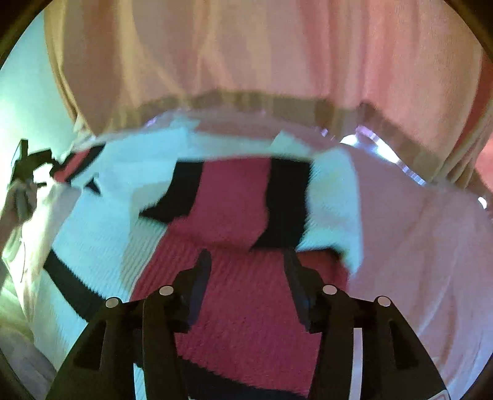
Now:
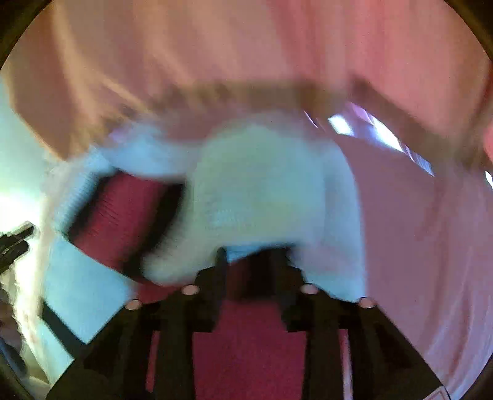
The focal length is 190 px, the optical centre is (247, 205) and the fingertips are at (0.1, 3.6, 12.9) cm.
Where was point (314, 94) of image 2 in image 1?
[331, 114]
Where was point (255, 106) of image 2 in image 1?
[282, 116]
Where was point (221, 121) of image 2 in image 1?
[251, 124]
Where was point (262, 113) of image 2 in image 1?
[288, 123]
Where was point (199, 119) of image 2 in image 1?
[231, 120]
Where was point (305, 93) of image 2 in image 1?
[324, 111]
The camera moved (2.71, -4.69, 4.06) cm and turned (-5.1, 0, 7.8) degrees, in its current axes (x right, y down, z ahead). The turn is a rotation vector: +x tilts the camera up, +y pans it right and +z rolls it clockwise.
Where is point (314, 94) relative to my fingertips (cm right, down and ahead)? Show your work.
Match in image 1: (331, 114)
Lens distortion: too large to triangulate
Depth ~ 23.4 cm
Right of the camera ~ 10.0 cm
Down from the camera ~ -16.4 cm
Offset = (right, down, depth) - fingertips = (10.0, -16.4, 23.4) - (0.1, 3.6, 12.9) = (9.9, -20.0, 10.5) cm
Between the fingers? no
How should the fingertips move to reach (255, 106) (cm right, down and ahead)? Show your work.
Match in image 1: (282, 116)
Lens distortion: significant, but it mostly cancels in the depth
With the camera's turn undone = (282, 116) rotated by (5.1, 0, -7.8) degrees = (270, 90)
Shift in y = 90 - 106 = -16 px
Pixels from centre = 90 - 205 = -115 px
Depth = (focal length * move down - pixels from centre * move ahead) / shift = (190 * (-4.69) - (-115) * 4.06) / (-16) = (-891.1 - (-466.9)) / (-16) = -424.2 / (-16) = 26.5 cm
Right of the camera ~ 1.3 cm
Down from the camera ~ -15.4 cm
Offset = (right, down, depth) - fingertips = (1.3, -15.4, 26.5) - (0.1, 3.6, 12.9) = (1.2, -19.0, 13.6) cm
Between the fingers? no
